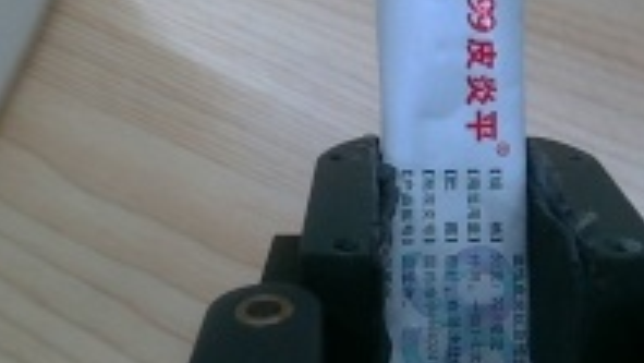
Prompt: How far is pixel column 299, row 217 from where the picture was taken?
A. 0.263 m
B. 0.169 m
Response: B

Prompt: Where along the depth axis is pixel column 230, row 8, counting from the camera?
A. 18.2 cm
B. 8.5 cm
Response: A

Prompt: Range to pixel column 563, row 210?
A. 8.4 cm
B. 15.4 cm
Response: A

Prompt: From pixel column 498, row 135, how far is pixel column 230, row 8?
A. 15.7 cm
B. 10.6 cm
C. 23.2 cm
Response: B

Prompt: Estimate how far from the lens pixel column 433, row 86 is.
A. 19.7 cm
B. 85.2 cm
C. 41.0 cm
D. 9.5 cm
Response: D

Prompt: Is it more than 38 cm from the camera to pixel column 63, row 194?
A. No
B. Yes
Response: A

